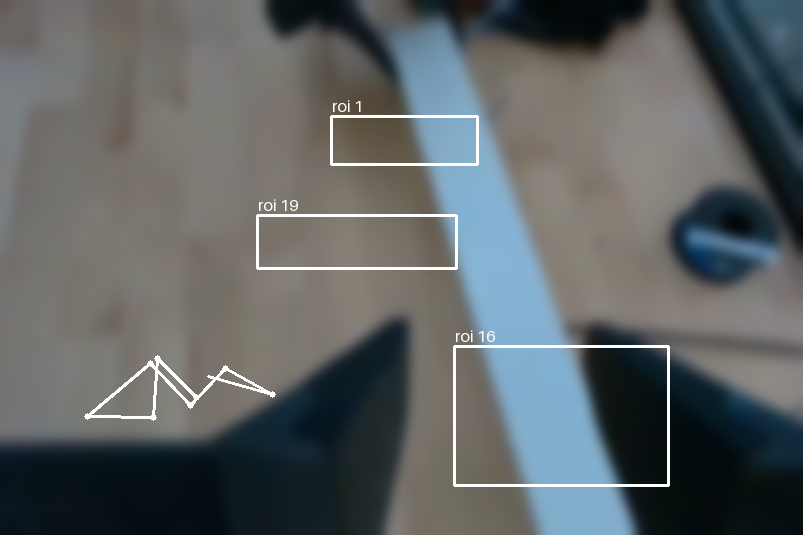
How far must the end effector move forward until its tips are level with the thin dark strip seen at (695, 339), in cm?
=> 24.7cm
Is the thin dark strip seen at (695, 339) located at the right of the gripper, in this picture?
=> yes
